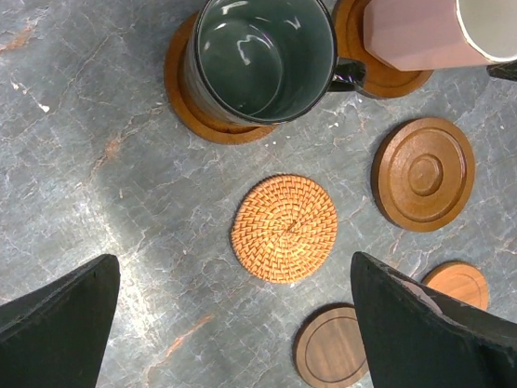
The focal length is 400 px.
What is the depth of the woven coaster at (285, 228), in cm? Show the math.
Actual span: about 9.9 cm
Edge pixels: (260, 278), (310, 179)
Span in pixels = sqrt((310 - 260)^2 + (278 - 179)^2) = 111 px
Distance from the camera = focal length * actual span / span in pixels = 400 * 9.9 / 111 = 35.7 cm
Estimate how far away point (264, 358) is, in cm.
38.2
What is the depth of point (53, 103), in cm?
30.3
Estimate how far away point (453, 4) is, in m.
0.236
